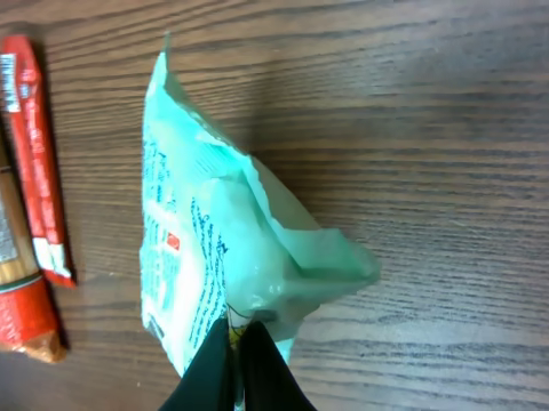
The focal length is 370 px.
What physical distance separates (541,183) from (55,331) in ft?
0.972

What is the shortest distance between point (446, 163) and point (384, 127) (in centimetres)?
2.6

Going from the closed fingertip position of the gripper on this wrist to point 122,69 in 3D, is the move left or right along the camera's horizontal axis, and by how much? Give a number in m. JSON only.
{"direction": "left", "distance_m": 0.069}

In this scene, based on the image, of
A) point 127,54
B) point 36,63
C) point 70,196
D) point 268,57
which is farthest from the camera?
point 70,196

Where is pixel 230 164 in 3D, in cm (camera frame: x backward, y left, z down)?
(-9.7, 1.2, -1.1)

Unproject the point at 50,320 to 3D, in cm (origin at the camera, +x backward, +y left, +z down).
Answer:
(-25.2, 16.0, 8.3)

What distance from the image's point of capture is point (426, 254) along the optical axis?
15.5 centimetres

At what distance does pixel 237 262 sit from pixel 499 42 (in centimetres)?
11.5

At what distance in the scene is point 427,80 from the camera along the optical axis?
0.138m

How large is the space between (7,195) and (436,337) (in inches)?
10.13

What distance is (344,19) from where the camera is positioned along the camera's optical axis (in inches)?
5.58

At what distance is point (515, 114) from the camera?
132 mm

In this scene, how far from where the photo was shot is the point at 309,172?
163 millimetres

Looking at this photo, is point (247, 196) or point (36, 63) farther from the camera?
point (36, 63)

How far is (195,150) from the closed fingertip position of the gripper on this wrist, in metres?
0.052

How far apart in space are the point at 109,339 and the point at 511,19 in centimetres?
27.2

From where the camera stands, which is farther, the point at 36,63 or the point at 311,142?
the point at 36,63

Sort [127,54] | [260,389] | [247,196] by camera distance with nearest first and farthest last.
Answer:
1. [260,389]
2. [247,196]
3. [127,54]

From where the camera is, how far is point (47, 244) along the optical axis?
231 millimetres

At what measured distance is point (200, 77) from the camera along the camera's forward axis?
169mm

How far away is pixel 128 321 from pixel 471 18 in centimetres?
23.6

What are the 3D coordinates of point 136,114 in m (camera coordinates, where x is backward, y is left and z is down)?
(-0.187, 0.072, -0.047)

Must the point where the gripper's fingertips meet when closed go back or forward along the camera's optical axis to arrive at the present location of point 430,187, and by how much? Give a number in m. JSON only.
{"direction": "forward", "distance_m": 0.053}

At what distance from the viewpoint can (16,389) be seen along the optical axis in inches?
12.53

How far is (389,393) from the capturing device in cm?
17.9

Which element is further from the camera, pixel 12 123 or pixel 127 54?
pixel 12 123

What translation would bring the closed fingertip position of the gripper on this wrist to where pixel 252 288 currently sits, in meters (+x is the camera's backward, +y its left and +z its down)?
(0.011, -0.003, -0.016)
